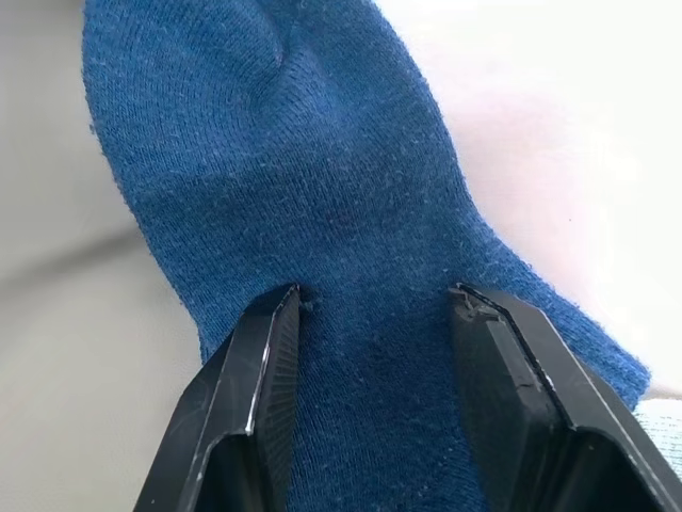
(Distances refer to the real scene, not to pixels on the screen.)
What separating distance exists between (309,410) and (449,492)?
0.109ft

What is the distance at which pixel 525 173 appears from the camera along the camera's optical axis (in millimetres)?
128

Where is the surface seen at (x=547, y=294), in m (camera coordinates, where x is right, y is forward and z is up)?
(0.048, 0.094, -0.009)

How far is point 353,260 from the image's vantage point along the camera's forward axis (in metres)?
0.097

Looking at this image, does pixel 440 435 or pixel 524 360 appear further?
pixel 440 435

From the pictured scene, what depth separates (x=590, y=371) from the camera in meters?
0.063

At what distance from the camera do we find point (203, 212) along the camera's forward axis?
9.2cm

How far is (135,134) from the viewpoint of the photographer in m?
0.091

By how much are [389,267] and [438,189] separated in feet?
0.070

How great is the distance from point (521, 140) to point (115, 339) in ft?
0.424

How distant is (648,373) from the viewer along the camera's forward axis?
90 mm

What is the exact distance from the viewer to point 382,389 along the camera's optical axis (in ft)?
0.304

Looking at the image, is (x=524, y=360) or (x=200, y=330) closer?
(x=524, y=360)

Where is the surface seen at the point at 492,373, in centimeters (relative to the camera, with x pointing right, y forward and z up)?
(2.6, 6.8, -1.9)

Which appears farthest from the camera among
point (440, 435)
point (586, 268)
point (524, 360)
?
point (586, 268)

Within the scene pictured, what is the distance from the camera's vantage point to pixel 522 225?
0.121 meters

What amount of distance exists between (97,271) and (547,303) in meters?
0.108

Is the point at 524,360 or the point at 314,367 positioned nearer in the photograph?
the point at 524,360

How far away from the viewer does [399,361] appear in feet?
0.309

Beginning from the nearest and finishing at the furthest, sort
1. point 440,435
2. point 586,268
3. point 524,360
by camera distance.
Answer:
1. point 524,360
2. point 440,435
3. point 586,268

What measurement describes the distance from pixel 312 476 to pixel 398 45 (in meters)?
0.098

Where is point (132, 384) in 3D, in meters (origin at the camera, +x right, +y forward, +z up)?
(-0.047, 0.097, -0.030)

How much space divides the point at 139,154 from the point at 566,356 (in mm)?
91
